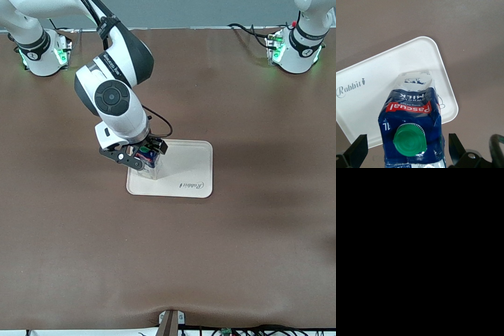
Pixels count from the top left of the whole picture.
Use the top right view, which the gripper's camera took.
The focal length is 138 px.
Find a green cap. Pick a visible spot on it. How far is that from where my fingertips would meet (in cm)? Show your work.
Where the fingertips would meet: pixel (408, 136), depth: about 16.4 cm
Green cap: pixel (409, 140), depth: about 13.7 cm
Forward = object depth - fingertip depth = 13.7 - 16.4 = -2.7 cm
Right of the fingertips: about 0.3 cm
Down from the fingertips: about -0.5 cm
Distance = sqrt(forward^2 + right^2 + down^2) = sqrt((-2.7)^2 + 0.3^2 + (-0.5)^2) = 2.8 cm
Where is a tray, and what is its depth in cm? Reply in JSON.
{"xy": [356, 103], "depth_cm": 34.6}
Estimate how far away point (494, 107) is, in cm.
34.8
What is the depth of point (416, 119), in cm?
14.9
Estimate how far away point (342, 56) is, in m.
0.32
